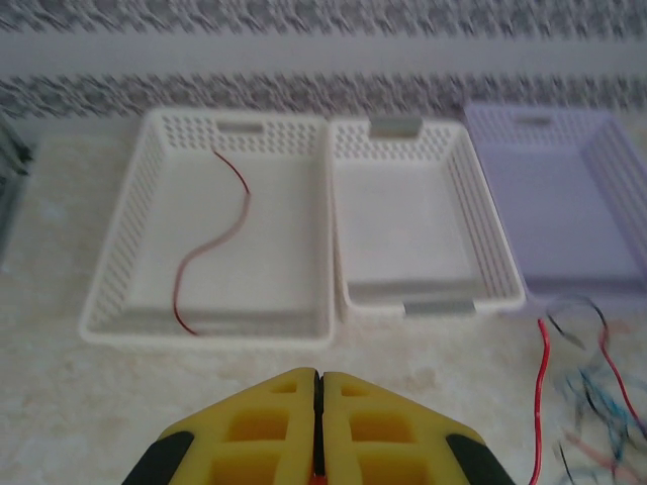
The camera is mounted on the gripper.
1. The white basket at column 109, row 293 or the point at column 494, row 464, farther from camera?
white basket at column 109, row 293
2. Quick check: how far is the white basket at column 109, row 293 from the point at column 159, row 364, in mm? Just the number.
98
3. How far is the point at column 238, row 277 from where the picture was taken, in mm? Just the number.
517
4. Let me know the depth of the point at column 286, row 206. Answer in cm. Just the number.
58.0
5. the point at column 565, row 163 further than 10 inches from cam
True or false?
true
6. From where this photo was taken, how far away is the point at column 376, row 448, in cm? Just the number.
6.1
